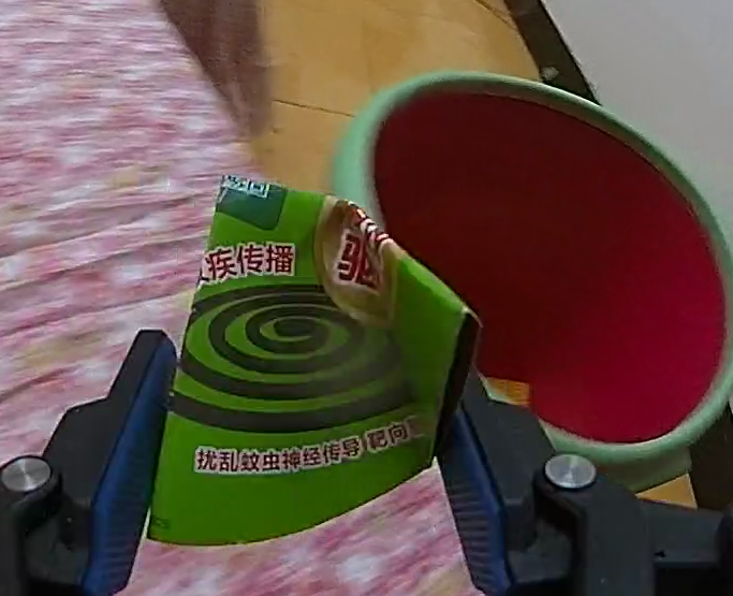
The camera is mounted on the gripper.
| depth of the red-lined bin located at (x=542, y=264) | 46 cm |
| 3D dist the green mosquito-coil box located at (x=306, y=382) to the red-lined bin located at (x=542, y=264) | 38 cm |
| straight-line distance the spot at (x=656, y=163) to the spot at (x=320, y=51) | 110 cm |
